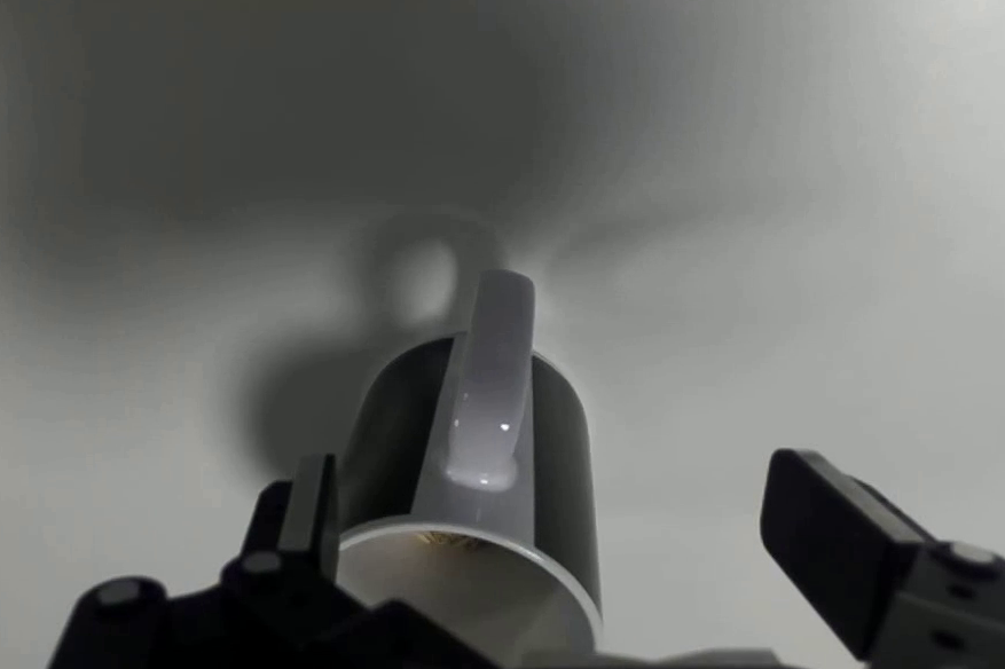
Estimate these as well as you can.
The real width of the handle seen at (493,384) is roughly 1.7 centimeters.
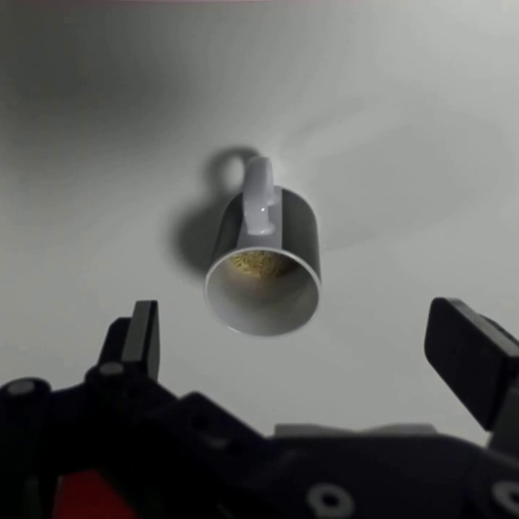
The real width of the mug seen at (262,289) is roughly 8.1 centimeters.
